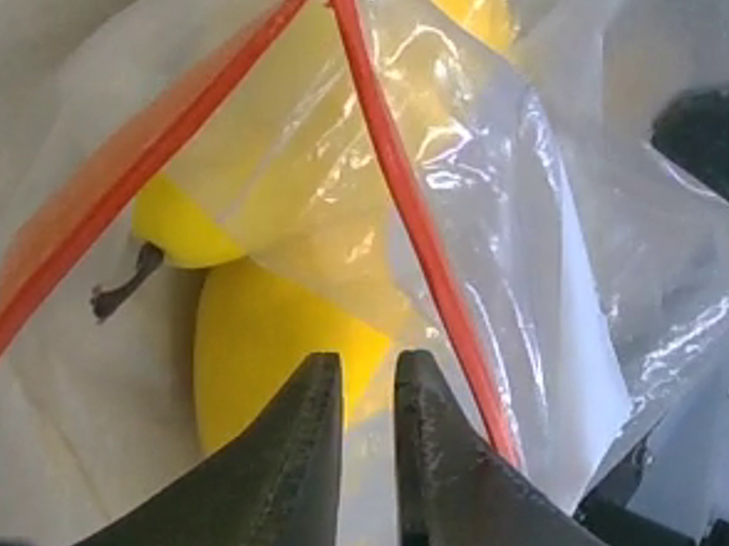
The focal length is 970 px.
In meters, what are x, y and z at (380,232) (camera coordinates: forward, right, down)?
(0.186, 0.003, -0.008)

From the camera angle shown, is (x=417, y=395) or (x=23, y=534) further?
(x=23, y=534)

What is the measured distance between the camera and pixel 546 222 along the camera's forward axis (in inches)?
6.89

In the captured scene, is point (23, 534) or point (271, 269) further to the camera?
point (23, 534)

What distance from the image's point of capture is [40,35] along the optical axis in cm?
19.1

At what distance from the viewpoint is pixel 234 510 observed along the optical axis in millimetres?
88

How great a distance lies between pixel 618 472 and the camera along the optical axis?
0.54 metres

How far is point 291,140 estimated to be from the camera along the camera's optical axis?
178 mm

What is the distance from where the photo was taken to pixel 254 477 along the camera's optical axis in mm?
96

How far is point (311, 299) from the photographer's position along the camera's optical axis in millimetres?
207

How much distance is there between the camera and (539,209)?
0.572 feet

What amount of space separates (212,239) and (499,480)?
107 millimetres

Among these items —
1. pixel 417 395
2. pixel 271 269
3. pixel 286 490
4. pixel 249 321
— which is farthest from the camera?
pixel 249 321

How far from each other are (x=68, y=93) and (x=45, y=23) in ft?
0.05

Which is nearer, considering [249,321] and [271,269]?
[271,269]

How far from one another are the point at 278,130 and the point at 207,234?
0.03 meters

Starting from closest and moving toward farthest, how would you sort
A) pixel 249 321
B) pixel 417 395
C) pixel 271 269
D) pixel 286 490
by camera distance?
pixel 286 490 < pixel 417 395 < pixel 271 269 < pixel 249 321

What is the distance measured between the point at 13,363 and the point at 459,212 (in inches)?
4.11

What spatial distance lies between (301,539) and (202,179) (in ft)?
0.30

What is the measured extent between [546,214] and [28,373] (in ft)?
0.39

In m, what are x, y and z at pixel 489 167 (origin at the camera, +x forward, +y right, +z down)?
(0.171, 0.022, -0.019)

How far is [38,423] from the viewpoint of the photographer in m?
0.22

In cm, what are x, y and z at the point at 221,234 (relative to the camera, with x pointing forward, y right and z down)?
(18.7, -2.7, -0.8)
